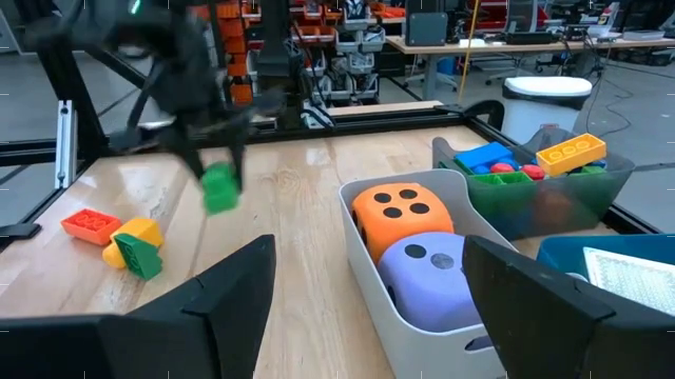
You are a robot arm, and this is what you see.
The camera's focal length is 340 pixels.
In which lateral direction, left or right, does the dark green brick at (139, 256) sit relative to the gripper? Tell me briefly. That's left.
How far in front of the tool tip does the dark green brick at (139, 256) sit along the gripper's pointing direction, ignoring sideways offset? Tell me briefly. Roughly 7.9 inches ahead of the tips.
